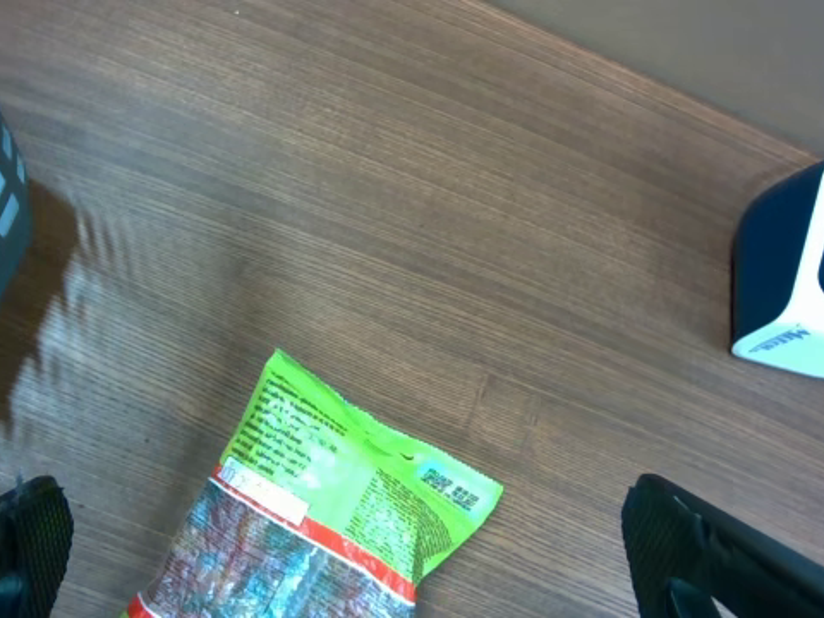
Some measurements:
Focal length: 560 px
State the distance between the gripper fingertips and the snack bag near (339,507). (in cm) Something like 19 centimetres.
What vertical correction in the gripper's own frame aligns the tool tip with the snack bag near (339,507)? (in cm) The gripper should go 13 centimetres down.
